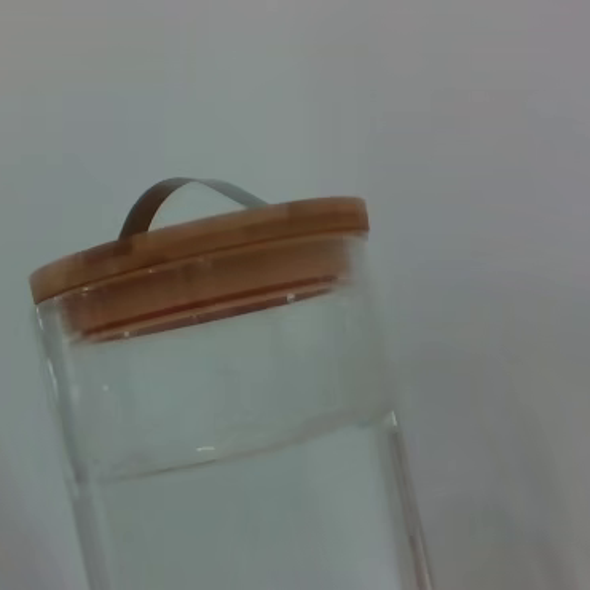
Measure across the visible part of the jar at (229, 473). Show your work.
Physical size ≈ 14.4 cm
Opposite edges: (74, 502), (402, 443)
Apparent size = √((402 − 74)² + (502 − 443)²) = 333 px
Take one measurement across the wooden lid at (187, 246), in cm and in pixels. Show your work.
Physical size ≈ 14.5 cm
Opposite edges: (30, 279), (366, 210)
Apparent size = √((366 − 30)² + (279 − 210)²) = 343 px
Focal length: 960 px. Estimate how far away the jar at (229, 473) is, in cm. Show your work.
Distance from the camera = focal length × physical size ÷ apparent size = 960 × 14.4 ÷ 333 = 41.5 cm
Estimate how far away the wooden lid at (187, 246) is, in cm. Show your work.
Distance from the camera = focal length × physical size ÷ apparent size = 960 × 14.5 ÷ 343 = 40.6 cm
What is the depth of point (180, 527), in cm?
39.0
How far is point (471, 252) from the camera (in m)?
0.505
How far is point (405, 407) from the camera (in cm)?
55.9
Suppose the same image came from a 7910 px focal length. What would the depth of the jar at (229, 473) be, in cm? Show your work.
Distance from the camera = focal length × physical size ÷ apparent size = 7910 × 14.4 ÷ 333 = 342.1 cm
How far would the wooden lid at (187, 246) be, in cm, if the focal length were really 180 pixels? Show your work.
Distance from the camera = focal length × physical size ÷ apparent size = 180 × 14.5 ÷ 343 = 7.6 cm
